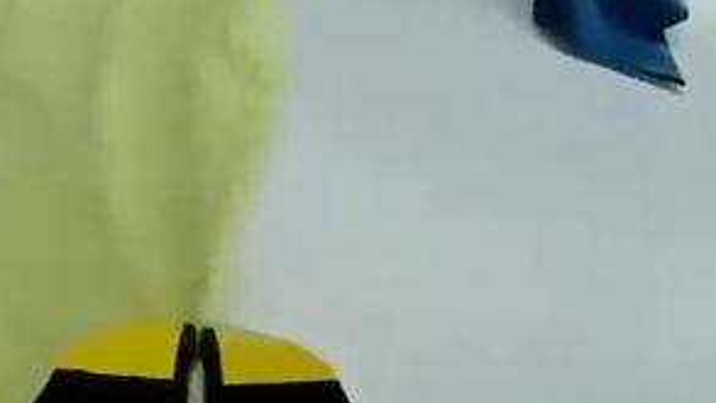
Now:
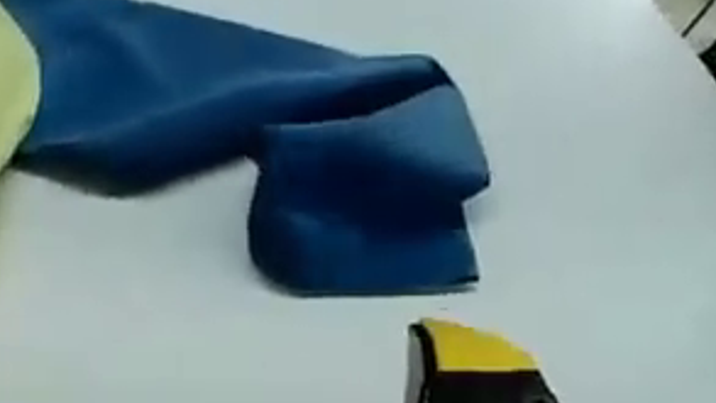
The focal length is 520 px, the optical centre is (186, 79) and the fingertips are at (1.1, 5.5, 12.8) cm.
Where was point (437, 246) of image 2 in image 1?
[656, 51]
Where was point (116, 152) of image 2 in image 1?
out of view
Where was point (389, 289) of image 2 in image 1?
[632, 72]
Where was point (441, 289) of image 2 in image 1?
[660, 83]
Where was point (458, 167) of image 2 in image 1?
out of view
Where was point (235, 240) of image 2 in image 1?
[521, 1]
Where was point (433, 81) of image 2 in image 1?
out of view
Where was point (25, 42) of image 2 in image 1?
out of view
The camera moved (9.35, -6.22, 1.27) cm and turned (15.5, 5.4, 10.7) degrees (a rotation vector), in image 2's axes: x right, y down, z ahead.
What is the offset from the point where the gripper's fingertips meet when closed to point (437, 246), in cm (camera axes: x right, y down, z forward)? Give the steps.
Same point in image 1: (656, 51)
Lens distortion: too large to triangulate
Depth by eye ≈ 15.6 cm
Right of the camera ≈ 8.6 cm
Down from the camera ≈ 5.7 cm
Offset = (right, down, depth) - fingertips = (8.6, 5.7, 15.6) - (1.1, 5.5, 12.8) = (7.5, 0.2, 2.8) cm
If I closed now, would that point be between the fingertips? no
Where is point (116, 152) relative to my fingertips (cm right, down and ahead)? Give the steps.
Same point in image 1: out of view, so can't triangulate
Depth by eye ≈ 20.8 cm
Right of the camera = (x - centre x) × depth / focal length = (116 - 186) × 20.8 / 520 = -2.8 cm
Down from the camera = (y - centre y) × depth / focal length = (152 - 79) × 20.8 / 520 = 2.9 cm
Offset = (right, down, depth) - fingertips = (-2.8, 2.9, 20.8) - (1.1, 5.5, 12.8) = (-3.9, -2.6, 8.0) cm
If I closed now, would that point be between the fingertips? no
